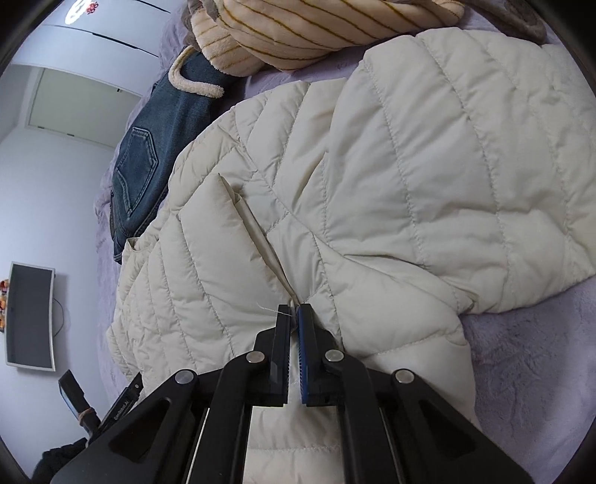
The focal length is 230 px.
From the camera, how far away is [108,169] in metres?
0.701

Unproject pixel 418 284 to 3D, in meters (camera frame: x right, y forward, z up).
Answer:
(0.047, 0.077, -0.012)

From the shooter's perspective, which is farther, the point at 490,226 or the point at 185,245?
the point at 185,245

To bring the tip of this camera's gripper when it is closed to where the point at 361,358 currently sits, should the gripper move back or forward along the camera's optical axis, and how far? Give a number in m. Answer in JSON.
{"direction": "back", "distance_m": 0.045}

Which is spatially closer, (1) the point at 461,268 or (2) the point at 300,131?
(1) the point at 461,268

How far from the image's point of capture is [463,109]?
0.064 metres

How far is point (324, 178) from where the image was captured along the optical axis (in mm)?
107

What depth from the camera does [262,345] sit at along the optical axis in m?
0.088

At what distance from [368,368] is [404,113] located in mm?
111

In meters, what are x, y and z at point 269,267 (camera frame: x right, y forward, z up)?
(-0.013, 0.117, -0.007)

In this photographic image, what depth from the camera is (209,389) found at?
0.065 metres

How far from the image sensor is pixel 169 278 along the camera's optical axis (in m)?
0.161

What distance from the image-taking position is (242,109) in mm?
164

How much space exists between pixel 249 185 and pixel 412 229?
0.101 meters

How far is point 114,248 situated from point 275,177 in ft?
1.320

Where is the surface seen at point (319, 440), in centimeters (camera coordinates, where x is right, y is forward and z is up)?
(1.2, 8.1, -8.8)

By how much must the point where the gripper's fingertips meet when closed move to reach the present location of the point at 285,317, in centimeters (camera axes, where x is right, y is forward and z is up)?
(-0.5, -2.7, 0.7)

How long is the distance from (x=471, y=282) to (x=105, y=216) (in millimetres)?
1055

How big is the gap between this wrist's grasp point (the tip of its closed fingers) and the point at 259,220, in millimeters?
59

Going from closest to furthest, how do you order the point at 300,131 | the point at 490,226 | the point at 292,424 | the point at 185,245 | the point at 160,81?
the point at 490,226 → the point at 292,424 → the point at 300,131 → the point at 185,245 → the point at 160,81

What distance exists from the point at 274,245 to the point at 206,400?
0.272 ft

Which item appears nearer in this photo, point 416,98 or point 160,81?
point 416,98

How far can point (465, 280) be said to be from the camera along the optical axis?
7.1cm

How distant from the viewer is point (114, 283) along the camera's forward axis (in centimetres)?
46.1

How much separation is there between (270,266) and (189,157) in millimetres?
150

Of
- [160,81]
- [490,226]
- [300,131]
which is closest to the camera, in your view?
[490,226]

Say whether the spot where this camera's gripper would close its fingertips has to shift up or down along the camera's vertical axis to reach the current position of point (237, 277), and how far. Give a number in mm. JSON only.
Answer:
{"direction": "up", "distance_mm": 23}
